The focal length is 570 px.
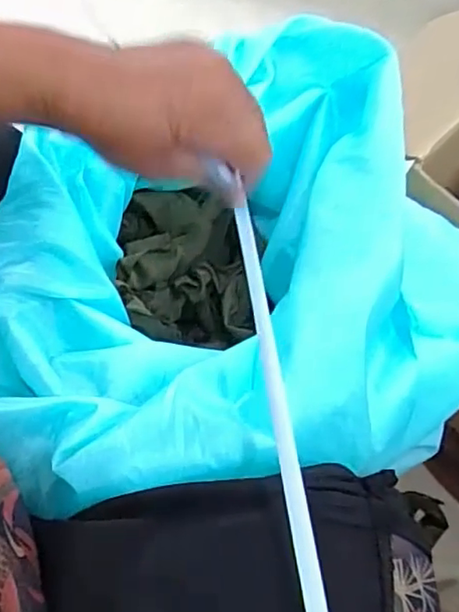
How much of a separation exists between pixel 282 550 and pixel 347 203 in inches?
10.26

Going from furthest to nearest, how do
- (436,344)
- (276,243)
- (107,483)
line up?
(276,243), (436,344), (107,483)

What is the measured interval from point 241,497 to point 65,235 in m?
0.224

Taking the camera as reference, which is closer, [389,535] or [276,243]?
[389,535]

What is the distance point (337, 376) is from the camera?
0.392 m

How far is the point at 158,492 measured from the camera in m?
0.358

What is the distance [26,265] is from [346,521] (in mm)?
272

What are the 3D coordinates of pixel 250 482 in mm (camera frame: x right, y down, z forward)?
(11, 108, 345)

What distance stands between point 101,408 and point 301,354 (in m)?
0.143

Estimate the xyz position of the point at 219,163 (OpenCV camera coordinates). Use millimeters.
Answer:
(-8, -73, 313)

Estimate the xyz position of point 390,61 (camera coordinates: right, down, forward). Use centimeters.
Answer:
(12.5, -19.5, 51.8)

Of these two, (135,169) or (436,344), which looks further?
(436,344)

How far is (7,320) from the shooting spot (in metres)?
0.392

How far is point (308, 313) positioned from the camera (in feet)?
1.350

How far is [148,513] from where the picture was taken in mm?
345

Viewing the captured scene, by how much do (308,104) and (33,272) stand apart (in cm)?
29.5

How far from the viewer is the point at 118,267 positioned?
0.500 metres

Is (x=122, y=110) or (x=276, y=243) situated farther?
(x=276, y=243)

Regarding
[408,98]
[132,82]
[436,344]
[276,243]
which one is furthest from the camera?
[408,98]

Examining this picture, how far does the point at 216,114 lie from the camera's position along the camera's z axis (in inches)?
11.13

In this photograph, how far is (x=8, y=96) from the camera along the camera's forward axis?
0.298 meters

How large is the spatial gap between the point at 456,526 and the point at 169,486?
615 mm

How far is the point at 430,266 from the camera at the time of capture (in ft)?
1.649
